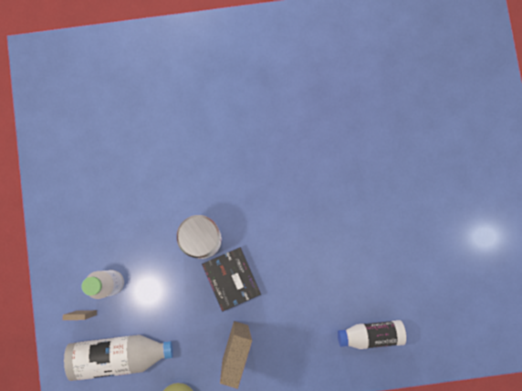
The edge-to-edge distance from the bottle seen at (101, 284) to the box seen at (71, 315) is 34 mm.
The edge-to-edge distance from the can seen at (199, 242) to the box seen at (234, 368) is 128 mm.
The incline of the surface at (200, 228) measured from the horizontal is 0 degrees.
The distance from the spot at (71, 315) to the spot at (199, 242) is 257 mm.
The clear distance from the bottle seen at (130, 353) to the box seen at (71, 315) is 42 mm.
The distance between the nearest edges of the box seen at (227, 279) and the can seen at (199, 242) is 6 mm.
